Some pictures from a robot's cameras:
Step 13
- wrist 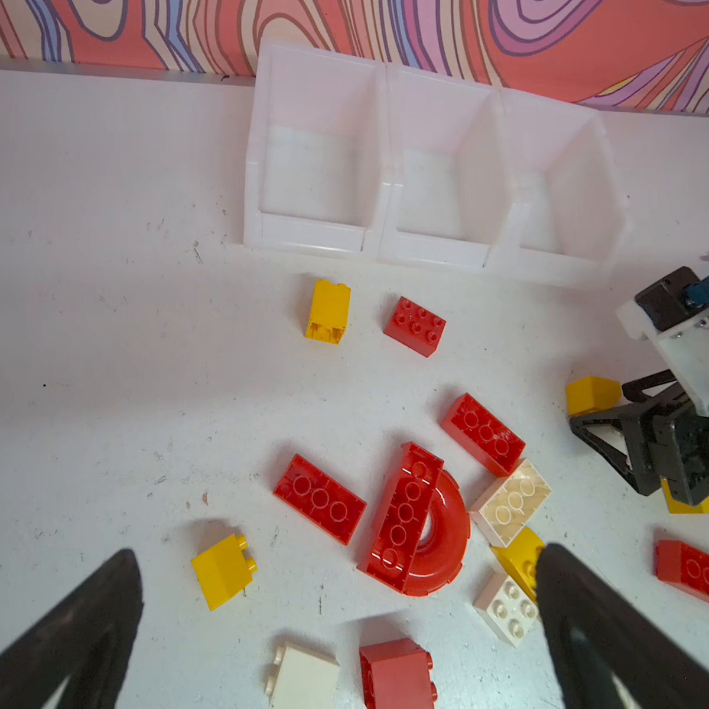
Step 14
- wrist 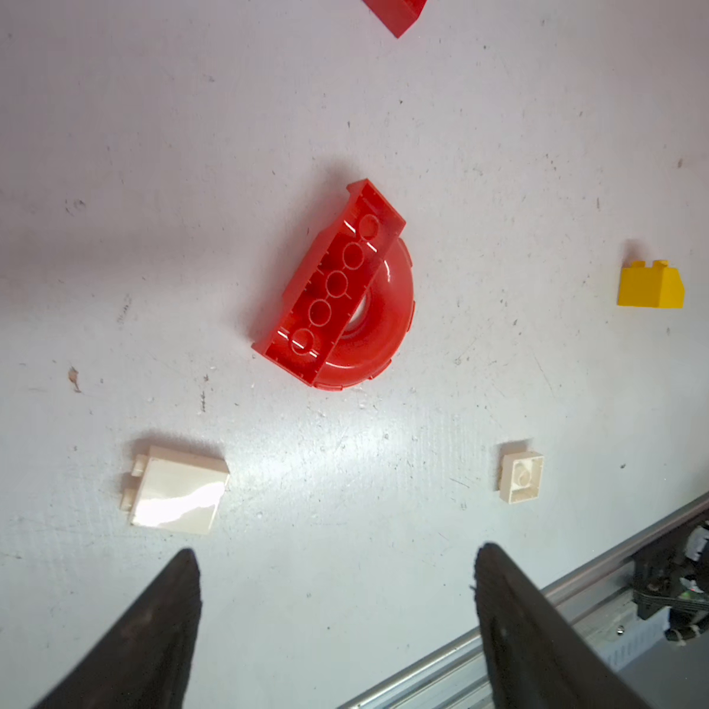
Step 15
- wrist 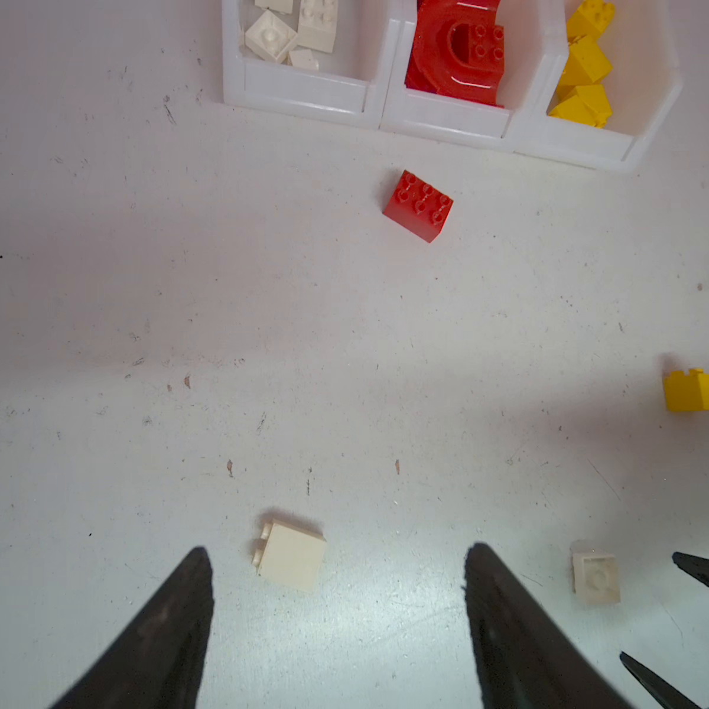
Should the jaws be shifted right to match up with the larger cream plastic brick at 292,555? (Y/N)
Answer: N
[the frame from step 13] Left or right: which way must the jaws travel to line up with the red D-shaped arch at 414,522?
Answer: Right
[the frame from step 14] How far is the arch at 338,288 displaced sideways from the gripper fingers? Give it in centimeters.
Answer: Right by 0.3 centimeters
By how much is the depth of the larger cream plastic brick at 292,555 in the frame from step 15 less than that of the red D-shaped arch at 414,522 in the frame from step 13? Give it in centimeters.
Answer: 4.4 centimeters
